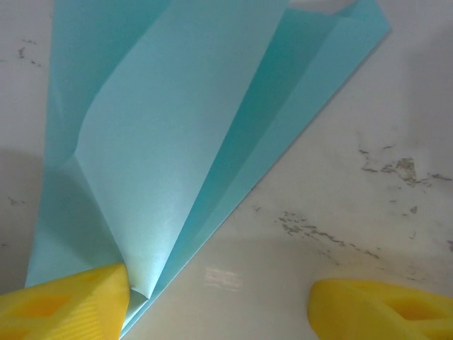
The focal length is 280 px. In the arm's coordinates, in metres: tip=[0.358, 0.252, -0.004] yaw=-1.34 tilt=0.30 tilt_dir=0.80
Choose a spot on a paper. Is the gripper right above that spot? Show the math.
Paper: pixel (176, 128)
Where the gripper would land: (228, 279)
Offset right in the image ≈ -0.013 m
Offset up in the image ≈ 0.050 m
Image right, in the arm's axes = (cos(yaw), sin(yaw)) = (cos(-1.34), sin(-1.34)) = (0.229, -0.973)
Image up, in the arm's axes = (-sin(yaw), cos(yaw)) = (0.973, 0.229)
Move = offset right × image right + offset up × image up = -0.013 × (0.229, -0.973) + 0.050 × (0.973, 0.229) = (0.046, 0.024) m
Goal = tip + move = (0.358, 0.252) + (0.046, 0.024) = (0.404, 0.276) m
Distance to move = √(0.046² + 0.024²) = 0.052 m
Lined up (within 0.02 m)? 0.052 ≥ 0.02, so no
